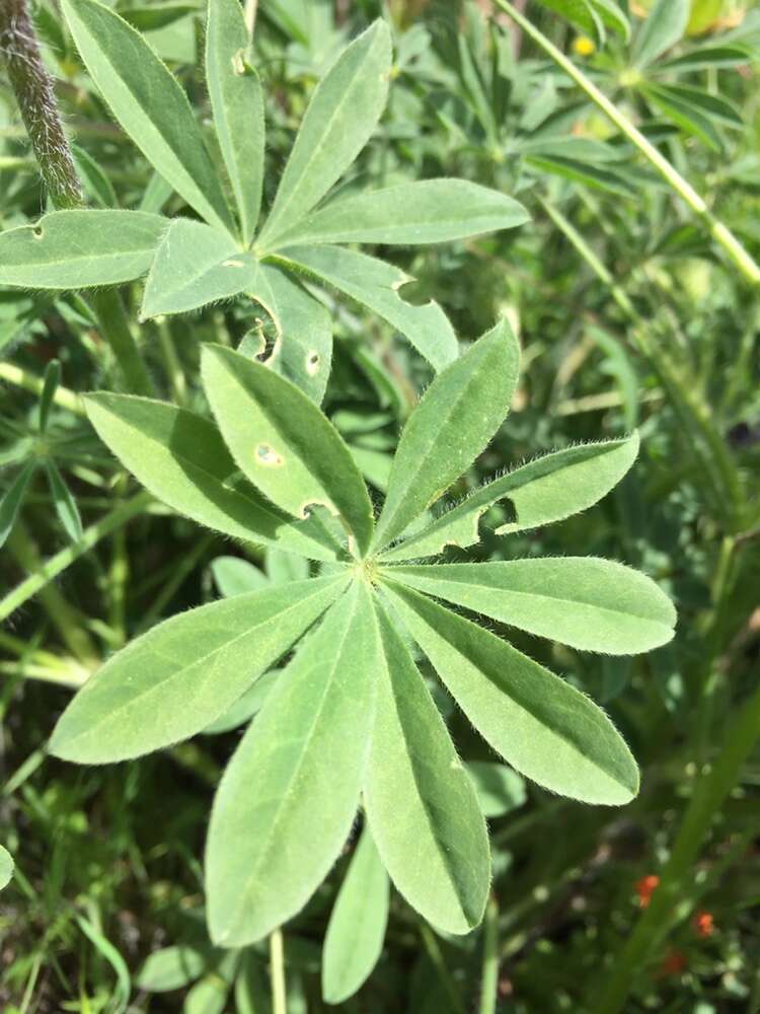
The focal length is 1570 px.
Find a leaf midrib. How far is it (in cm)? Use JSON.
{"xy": [291, 780], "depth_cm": 20.1}
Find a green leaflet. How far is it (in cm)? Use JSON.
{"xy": [294, 780], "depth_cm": 20.1}
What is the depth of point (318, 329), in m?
0.234
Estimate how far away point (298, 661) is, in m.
0.212
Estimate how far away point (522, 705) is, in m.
0.215
